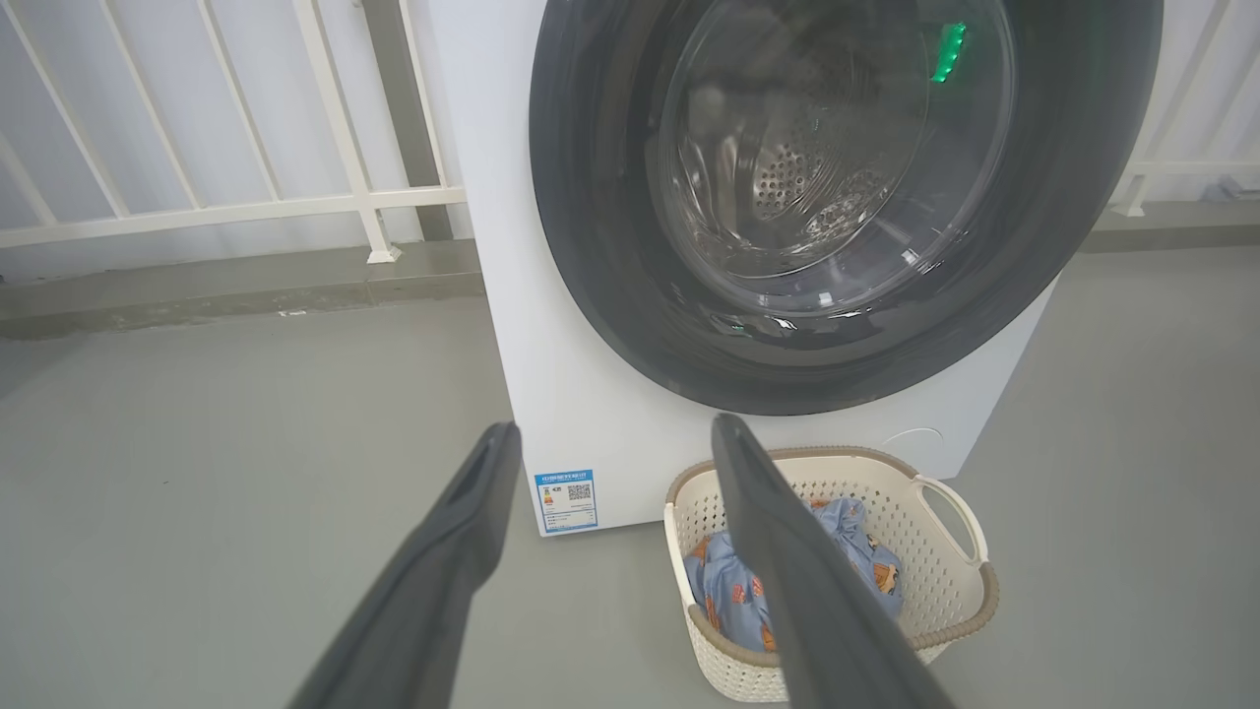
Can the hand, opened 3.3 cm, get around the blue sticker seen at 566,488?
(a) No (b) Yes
a
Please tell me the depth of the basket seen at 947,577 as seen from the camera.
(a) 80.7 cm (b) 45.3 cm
b
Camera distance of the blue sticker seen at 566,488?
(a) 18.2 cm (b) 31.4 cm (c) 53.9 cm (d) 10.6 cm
c
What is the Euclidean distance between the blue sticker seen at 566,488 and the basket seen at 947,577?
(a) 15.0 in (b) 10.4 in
a
